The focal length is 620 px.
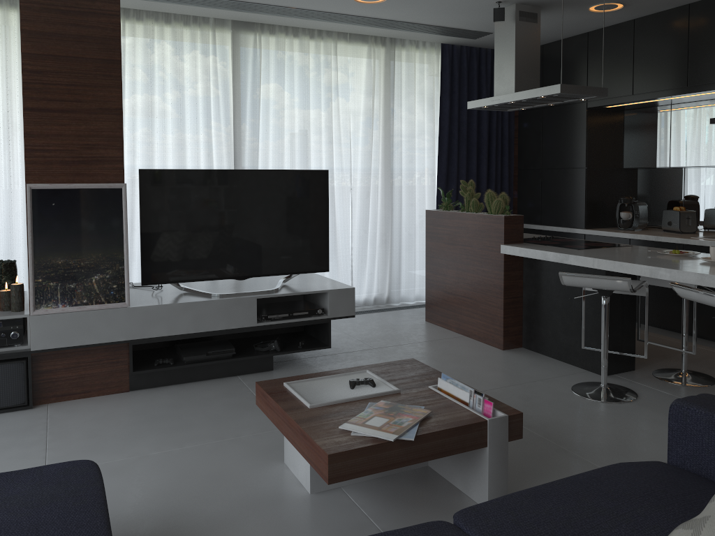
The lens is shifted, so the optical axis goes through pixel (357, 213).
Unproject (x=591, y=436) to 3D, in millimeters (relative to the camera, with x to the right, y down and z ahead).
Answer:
(1108, 1061, 2925)

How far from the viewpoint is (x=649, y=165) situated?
5.58 meters

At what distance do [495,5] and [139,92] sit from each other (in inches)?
114

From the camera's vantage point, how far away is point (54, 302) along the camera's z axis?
334 centimetres

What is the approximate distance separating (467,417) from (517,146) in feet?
15.1

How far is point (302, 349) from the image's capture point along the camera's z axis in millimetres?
3979

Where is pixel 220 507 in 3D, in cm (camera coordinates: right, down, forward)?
(-51, 110, 231)

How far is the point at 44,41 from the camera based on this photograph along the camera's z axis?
3.29m

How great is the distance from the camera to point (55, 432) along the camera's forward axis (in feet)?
9.83

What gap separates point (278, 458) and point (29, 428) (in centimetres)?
132

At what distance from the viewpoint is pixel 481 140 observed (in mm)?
6327

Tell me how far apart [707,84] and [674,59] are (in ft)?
1.18

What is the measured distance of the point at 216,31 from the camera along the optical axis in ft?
17.0

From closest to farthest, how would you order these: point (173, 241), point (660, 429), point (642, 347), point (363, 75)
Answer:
point (660, 429)
point (173, 241)
point (642, 347)
point (363, 75)

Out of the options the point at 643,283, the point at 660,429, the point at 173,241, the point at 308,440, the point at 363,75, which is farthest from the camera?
the point at 363,75

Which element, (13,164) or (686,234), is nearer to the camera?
(13,164)

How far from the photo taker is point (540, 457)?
2.71 metres

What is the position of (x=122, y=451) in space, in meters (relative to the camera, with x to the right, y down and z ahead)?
(-1.06, 1.08, 2.79)

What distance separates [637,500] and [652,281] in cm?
229

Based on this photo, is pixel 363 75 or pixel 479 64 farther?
pixel 479 64

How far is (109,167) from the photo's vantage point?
3.46 meters

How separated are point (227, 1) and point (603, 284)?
3.27 meters

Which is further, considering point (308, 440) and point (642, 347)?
point (642, 347)
